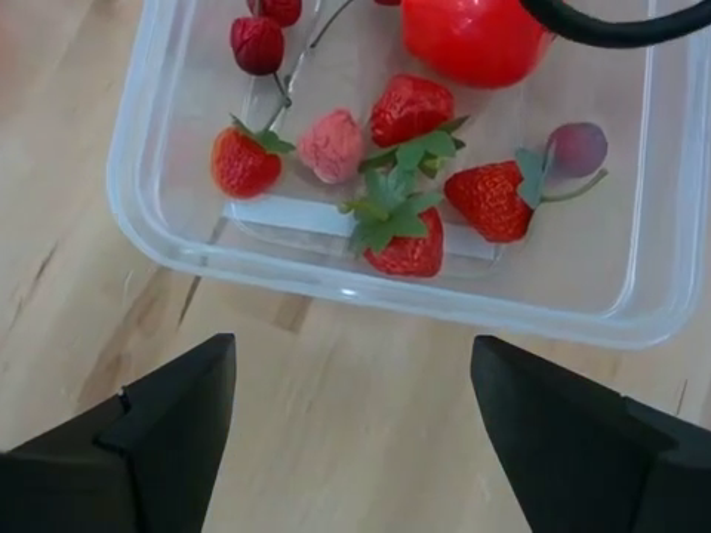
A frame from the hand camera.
Question: Along the image's horizontal, which way should someone push the strawberry at pixel <412, 111> to move it toward the tupperware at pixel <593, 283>, right or left? Answer in JSON.
Answer: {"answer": "right"}

Question: Is the gripper's horizontal pixel coordinate smaller or larger than the tupperware's, when x is measured from the right edge of the camera image? Answer in JSON.
Answer: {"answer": "larger"}

